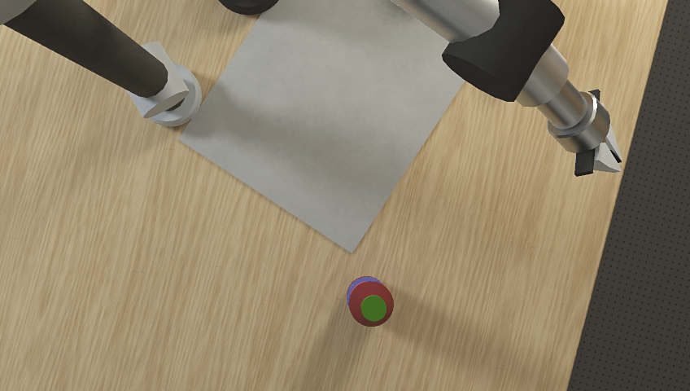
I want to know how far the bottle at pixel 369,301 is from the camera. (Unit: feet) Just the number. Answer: 3.6
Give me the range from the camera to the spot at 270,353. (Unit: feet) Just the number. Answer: 4.1
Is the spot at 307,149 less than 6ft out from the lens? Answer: yes
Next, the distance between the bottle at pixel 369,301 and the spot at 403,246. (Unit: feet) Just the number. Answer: 0.6
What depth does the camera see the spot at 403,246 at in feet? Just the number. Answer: 4.2
